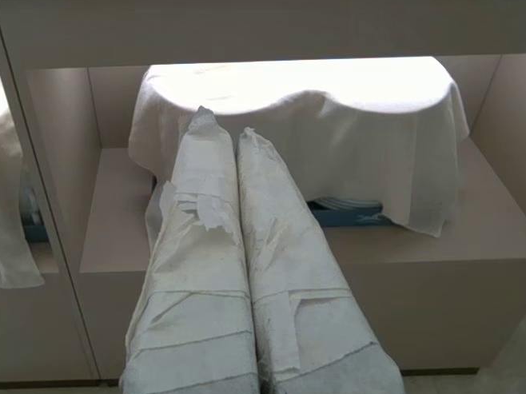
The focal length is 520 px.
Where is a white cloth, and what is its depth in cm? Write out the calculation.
Position in the image: (362, 119)
Edges: (140, 91), (455, 151)
Size in the image = √((455 - 140)² + (151 - 91)²) = 321 px
Actual size ≈ 52.9 cm
Depth = focal length · actual size / size in the image = 520 · 52.9 / 321 = 85.7 cm
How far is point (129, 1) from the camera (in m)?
0.56
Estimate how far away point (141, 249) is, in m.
0.91
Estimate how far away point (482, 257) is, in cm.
89.3
